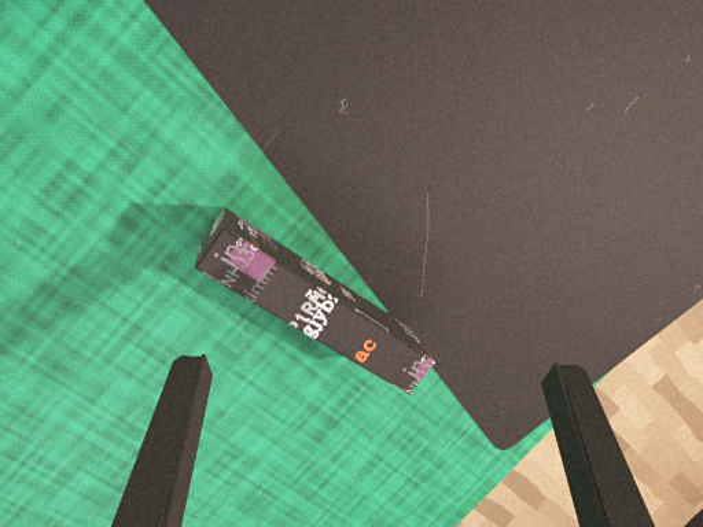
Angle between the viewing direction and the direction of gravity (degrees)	21°
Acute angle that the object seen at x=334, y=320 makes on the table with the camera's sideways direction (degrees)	37°
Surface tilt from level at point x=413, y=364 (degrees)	0°
